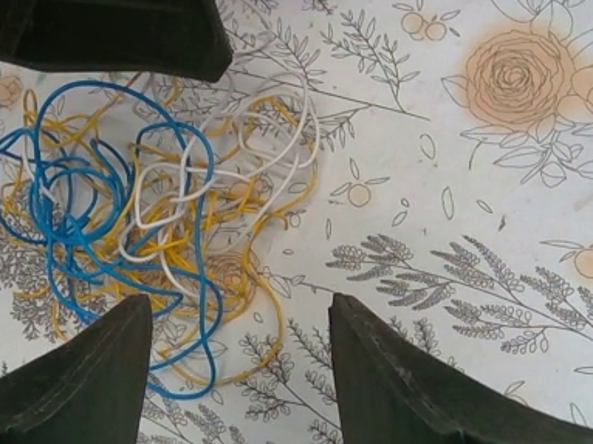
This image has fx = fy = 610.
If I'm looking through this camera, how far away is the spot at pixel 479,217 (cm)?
24.2 centimeters

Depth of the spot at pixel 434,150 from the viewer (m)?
0.250 meters

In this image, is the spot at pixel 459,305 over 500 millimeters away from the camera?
no

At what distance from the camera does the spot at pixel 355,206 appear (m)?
0.252 meters

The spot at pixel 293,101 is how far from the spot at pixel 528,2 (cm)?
10.2 centimeters

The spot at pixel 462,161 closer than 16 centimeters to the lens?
no

